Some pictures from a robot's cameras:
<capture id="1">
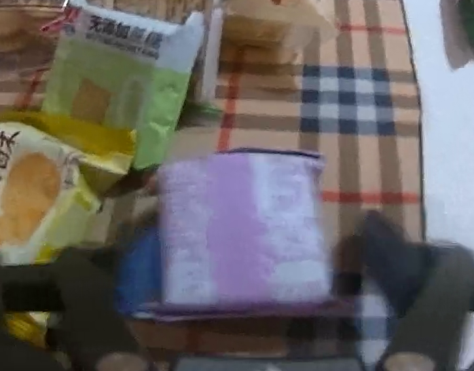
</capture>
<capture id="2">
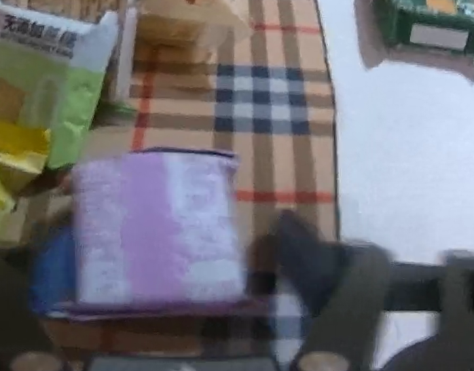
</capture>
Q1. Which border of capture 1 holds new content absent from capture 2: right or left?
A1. left

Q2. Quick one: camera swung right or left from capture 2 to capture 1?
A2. left

